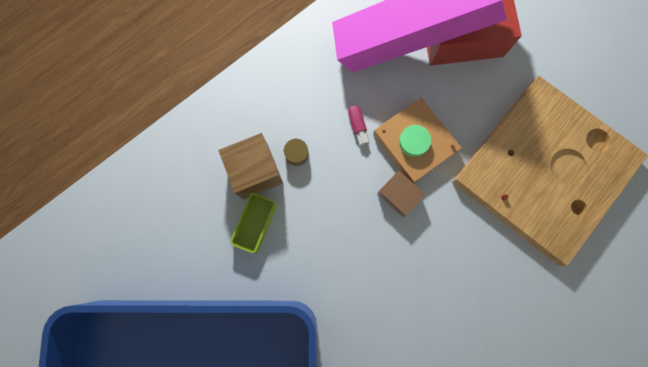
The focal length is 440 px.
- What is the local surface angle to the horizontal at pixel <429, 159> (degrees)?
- 0°.
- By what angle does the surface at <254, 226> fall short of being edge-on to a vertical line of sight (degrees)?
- 90°.
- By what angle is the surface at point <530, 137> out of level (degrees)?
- 0°.
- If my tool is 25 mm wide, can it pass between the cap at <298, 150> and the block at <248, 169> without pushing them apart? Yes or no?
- No.
